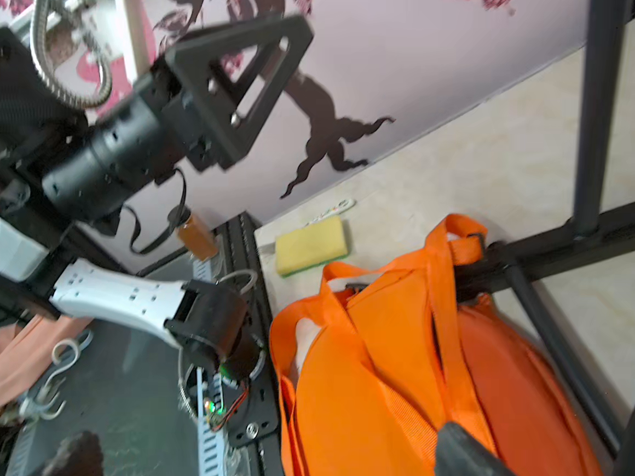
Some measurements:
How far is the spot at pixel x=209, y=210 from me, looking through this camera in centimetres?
73.1
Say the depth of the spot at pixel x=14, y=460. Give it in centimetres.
55.3
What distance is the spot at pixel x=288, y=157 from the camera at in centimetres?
70.9
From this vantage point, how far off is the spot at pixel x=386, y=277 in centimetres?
44.3
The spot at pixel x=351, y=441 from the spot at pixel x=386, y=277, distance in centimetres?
16.9
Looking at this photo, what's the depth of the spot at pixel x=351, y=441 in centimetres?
38.2
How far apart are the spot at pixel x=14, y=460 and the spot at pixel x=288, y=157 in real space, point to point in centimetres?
68.8
